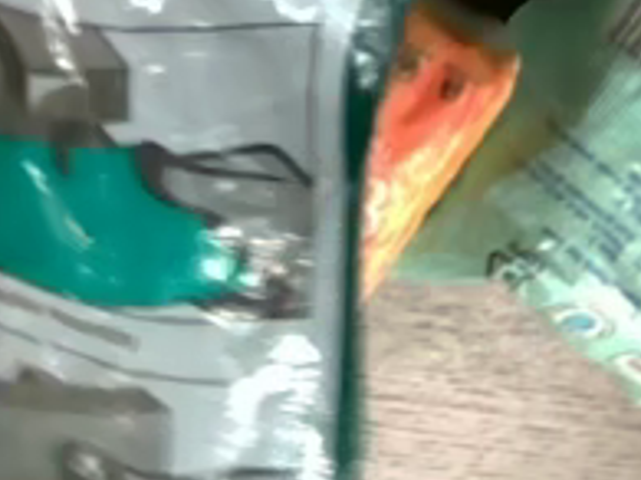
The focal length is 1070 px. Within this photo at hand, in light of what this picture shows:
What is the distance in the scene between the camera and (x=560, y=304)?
18.3cm

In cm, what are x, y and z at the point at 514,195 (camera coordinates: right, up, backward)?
(3.1, 0.8, -17.7)

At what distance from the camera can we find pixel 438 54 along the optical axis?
0.548 ft

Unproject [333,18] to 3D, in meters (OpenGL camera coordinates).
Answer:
(0.001, 0.024, -0.113)

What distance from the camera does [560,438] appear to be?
0.821 feet

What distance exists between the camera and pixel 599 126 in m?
0.171

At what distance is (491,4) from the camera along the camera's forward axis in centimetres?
19.4

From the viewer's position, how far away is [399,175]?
0.576 ft

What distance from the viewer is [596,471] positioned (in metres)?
0.257

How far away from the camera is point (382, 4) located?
0.370ft

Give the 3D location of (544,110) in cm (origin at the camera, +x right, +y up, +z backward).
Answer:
(3.6, 2.1, -17.4)

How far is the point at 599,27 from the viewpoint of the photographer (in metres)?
0.172
